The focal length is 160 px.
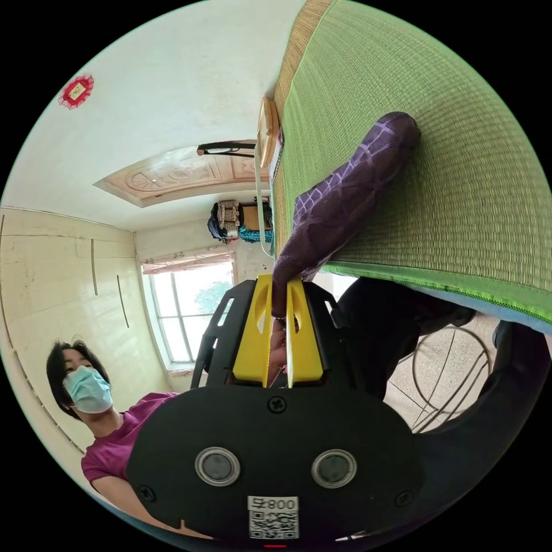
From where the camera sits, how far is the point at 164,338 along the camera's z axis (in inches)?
213.98

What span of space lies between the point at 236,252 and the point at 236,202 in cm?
175.6

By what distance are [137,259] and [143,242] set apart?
0.709 meters

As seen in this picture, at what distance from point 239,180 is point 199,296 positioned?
4.016 metres

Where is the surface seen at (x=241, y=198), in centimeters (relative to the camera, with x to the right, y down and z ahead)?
(-92.2, -204.1, 364.4)

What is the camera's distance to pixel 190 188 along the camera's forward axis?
2922mm

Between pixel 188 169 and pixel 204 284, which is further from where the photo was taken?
pixel 204 284

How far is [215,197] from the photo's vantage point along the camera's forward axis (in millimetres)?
3326

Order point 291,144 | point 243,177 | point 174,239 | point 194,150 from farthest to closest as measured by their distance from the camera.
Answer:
point 174,239
point 243,177
point 194,150
point 291,144

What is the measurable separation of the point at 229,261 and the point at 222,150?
349.5 cm

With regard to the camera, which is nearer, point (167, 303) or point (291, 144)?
point (291, 144)

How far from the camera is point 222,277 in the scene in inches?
205.33

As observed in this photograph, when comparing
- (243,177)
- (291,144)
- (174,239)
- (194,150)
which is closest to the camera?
(291,144)

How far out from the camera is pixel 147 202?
2839 millimetres

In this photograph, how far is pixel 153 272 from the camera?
4669 millimetres

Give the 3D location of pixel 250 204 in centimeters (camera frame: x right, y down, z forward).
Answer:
(-76.5, -205.2, 400.8)

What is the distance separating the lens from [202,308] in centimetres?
538.1

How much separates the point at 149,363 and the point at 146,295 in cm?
260.6

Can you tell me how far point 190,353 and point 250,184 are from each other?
21.126 feet

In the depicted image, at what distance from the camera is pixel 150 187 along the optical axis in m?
2.357

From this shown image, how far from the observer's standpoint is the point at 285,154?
3.293 feet

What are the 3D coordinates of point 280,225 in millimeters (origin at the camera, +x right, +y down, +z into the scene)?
(13, -495, 1394)

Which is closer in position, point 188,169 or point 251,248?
point 188,169
